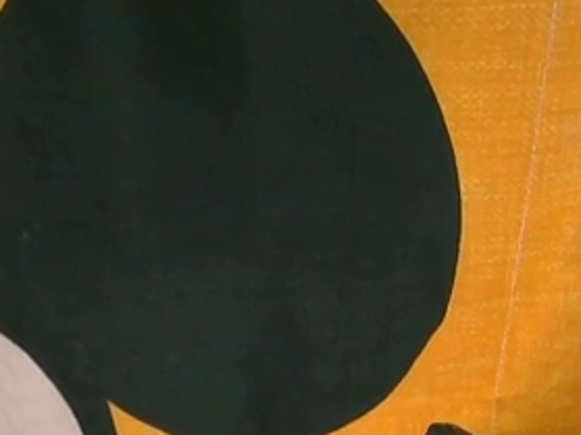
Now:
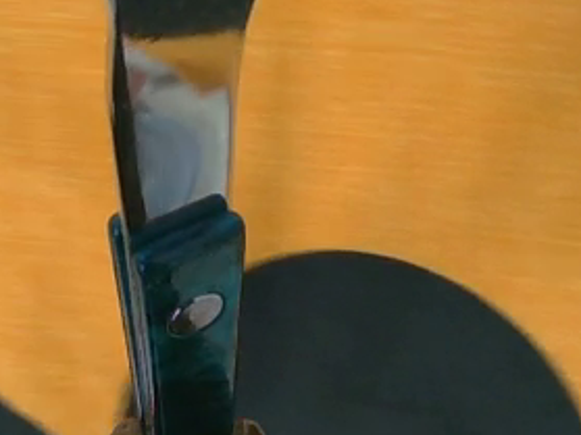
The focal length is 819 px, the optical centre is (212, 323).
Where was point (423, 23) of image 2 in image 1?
out of view
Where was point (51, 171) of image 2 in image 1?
out of view
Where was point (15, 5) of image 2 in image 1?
out of view
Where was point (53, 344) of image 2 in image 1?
out of view
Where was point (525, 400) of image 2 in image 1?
[355, 39]
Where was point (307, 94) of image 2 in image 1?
out of view
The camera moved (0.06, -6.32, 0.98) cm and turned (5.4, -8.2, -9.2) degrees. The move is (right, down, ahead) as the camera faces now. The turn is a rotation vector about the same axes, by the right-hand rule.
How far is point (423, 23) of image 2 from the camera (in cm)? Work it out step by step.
Same point in image 1: out of view, so can't triangulate
Depth ≈ 16.8 cm
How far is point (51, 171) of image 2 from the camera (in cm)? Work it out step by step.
Same point in image 1: out of view, so can't triangulate
Depth ≈ 19.2 cm
